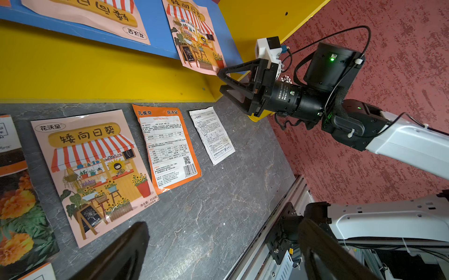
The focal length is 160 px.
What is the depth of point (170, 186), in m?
0.311
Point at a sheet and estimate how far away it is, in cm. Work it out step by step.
Location: (105, 189)
Edge pixels: (77, 116), (119, 224)
Size in pixels = √((119 - 77)² + (224 - 116)²) = 116 px
Actual size ≈ 17.3 cm
Depth = focal length · actual size / size in pixels = 160 · 17.3 / 116 = 23.9 cm
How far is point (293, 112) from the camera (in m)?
0.292
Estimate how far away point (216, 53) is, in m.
0.322
